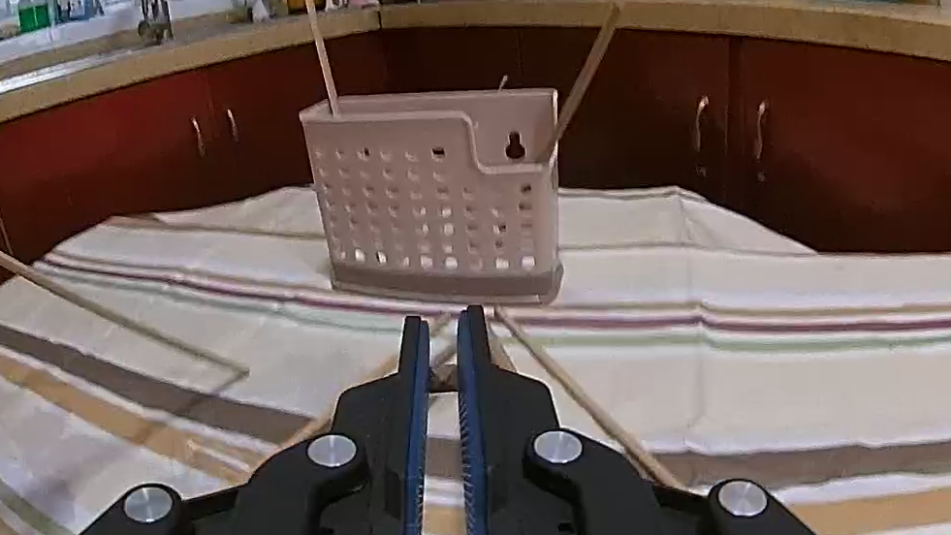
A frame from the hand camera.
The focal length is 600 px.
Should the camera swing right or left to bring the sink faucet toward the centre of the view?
left
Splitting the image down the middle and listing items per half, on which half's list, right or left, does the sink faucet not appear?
right
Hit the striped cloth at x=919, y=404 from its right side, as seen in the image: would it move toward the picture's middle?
yes
